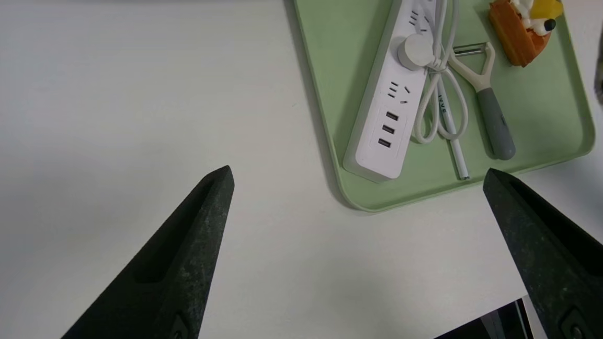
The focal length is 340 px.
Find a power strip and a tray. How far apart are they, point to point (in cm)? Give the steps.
Power strip: pixel (391, 97), depth ≈ 31.9 cm
Tray: pixel (537, 89), depth ≈ 43.3 cm
Gap across the image ≈ 21.4 cm
Depth gap = 43.3 − 31.9 = 11.4 cm
Total distance = √(gap across the image² + depth gap²) = √(21.4² + 11.4²) = 24.2 cm
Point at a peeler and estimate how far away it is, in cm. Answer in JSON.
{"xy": [503, 145], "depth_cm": 37.7}
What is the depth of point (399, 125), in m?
0.318
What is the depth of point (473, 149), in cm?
38.3
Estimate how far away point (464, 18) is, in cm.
40.4
